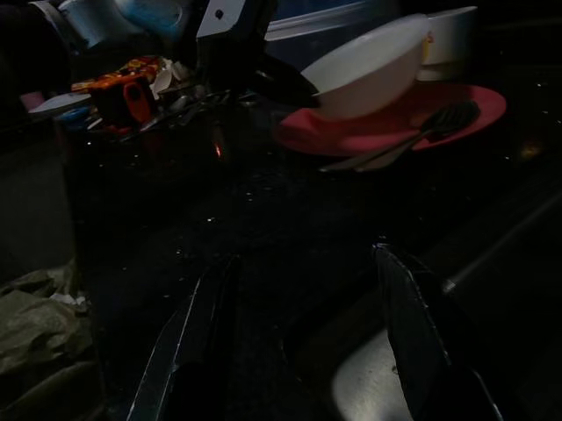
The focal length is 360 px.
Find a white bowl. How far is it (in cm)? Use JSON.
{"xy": [385, 69], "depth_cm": 28.9}
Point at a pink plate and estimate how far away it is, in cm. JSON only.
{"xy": [303, 132], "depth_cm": 38.3}
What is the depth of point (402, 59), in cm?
29.0
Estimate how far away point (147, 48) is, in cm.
30.6
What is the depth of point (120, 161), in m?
0.470
